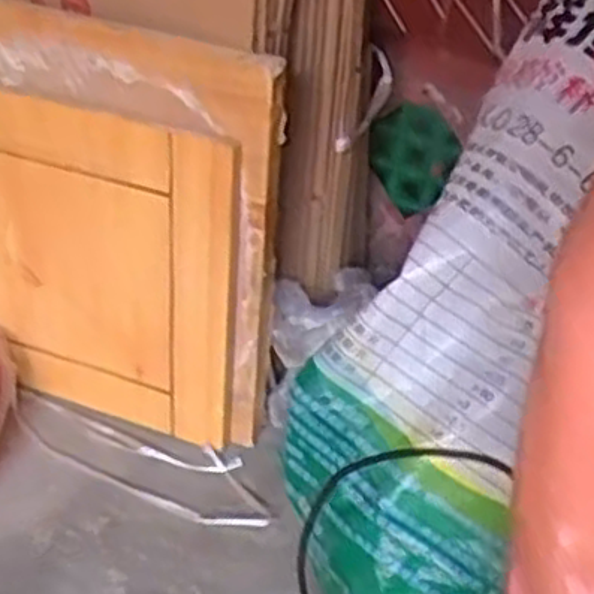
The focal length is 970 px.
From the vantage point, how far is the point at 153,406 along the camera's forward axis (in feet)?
2.868

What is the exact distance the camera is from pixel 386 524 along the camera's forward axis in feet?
2.084

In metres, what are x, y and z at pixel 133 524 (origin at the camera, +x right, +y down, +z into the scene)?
(-0.139, 0.193, 0.804)

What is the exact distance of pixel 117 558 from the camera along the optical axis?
77.6 centimetres

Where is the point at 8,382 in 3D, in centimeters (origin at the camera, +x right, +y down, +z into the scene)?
(-26.4, 7.8, 87.4)

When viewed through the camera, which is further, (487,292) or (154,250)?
(154,250)

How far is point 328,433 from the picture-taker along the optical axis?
0.679 meters

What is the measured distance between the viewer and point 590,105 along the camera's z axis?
0.653 meters

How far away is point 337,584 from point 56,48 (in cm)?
44.9

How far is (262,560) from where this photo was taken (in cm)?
77.9

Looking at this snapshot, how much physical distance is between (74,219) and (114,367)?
0.147 meters

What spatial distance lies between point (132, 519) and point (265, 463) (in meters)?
0.132

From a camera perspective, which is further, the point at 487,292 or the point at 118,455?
the point at 118,455

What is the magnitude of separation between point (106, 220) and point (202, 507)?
256 millimetres

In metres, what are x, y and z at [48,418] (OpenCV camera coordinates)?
(-0.232, 0.113, 0.890)

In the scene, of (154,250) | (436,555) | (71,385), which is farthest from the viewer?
(71,385)

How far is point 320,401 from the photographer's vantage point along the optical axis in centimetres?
68.5

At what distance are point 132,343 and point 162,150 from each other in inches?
7.42

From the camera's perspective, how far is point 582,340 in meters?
0.331

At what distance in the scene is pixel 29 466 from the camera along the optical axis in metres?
0.881

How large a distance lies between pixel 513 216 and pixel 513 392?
0.116 m

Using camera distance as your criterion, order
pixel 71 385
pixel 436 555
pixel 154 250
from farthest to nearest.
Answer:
pixel 71 385 > pixel 154 250 > pixel 436 555

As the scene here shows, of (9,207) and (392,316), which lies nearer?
(392,316)
